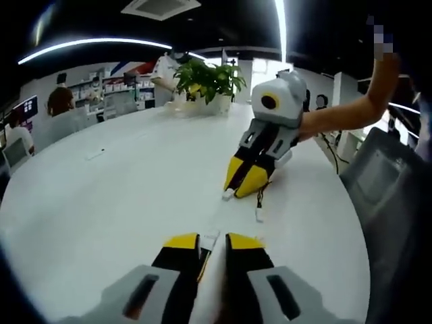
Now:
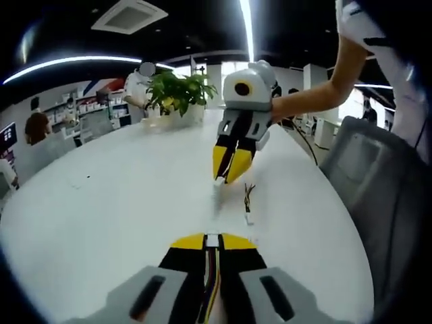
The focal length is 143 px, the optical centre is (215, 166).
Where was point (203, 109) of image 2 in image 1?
[230, 101]
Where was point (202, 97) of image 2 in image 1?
[230, 88]
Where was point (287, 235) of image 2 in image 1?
[296, 244]
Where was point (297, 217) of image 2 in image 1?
[310, 225]
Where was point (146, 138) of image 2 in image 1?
[168, 121]
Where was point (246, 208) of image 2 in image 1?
[258, 204]
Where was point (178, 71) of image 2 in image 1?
[209, 61]
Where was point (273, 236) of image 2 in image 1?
[282, 242]
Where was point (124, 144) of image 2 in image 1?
[145, 124]
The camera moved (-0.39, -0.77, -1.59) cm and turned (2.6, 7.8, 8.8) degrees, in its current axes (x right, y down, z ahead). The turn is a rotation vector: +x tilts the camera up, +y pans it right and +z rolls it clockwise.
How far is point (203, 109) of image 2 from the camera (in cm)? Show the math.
Match in image 1: (230, 101)
Lens distortion: too large to triangulate
Estimated depth ≈ 72.2 cm
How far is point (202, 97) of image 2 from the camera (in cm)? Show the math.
Match in image 1: (230, 88)
Lens distortion: too large to triangulate
Estimated depth ≈ 69.2 cm
